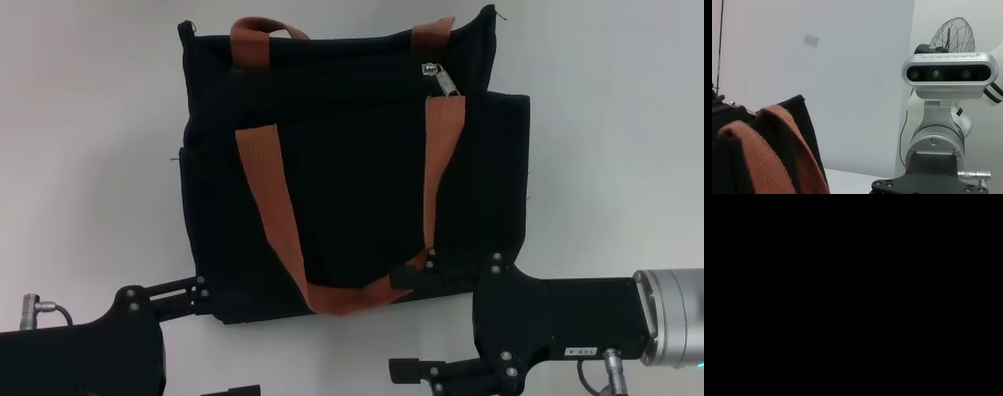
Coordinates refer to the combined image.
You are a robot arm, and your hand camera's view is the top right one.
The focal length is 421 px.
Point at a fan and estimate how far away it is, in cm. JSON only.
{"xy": [951, 36], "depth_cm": 235.2}
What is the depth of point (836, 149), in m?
0.906
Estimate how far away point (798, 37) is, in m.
0.881
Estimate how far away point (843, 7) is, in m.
0.859
